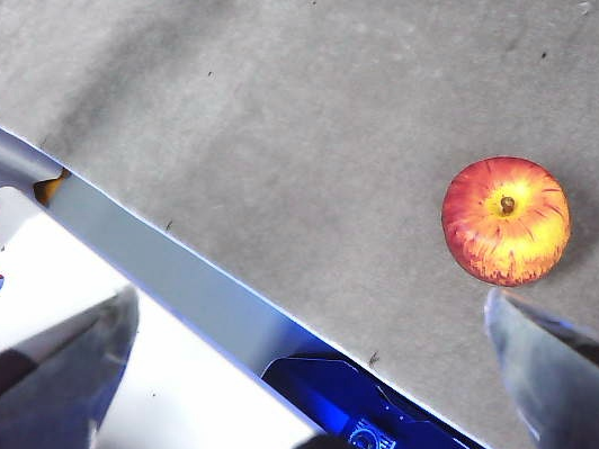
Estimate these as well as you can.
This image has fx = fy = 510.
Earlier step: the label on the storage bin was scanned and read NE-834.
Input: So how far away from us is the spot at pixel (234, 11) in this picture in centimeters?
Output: 51.7 centimetres.
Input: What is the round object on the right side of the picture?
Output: An apple
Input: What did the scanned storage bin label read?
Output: NE-834
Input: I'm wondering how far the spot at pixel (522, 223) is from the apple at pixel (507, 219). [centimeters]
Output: 0.8 centimetres.
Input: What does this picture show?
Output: A red and yellow apple sits on a gray surface beside a white and blue object, with gripper fingers visible at the lower edges.
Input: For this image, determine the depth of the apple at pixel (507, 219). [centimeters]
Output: 27.1 centimetres.
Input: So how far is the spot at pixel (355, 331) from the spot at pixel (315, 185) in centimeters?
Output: 12.0 centimetres.
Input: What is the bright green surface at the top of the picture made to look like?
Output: The surface at the top is gray, not bright green.
